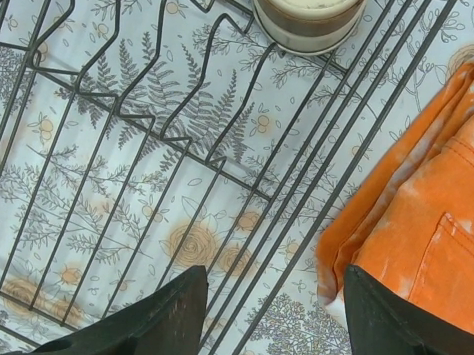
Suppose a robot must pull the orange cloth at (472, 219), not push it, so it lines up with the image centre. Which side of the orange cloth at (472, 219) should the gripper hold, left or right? left
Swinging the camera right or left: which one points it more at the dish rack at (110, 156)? left
